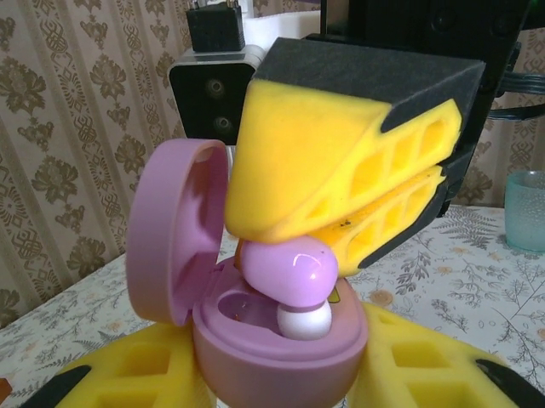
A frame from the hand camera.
How much distance separates the camera from the purple oval charging case located at (272, 348)?
(A) 5.8 centimeters (B) 9.6 centimeters
A
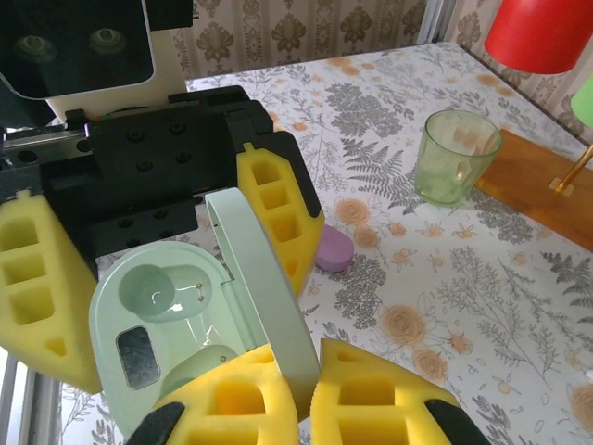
How much distance separates the camera from pixel (208, 51)?
(A) 418.8 centimeters (B) 123.6 centimeters (C) 227.6 centimeters (D) 67.2 centimeters
D
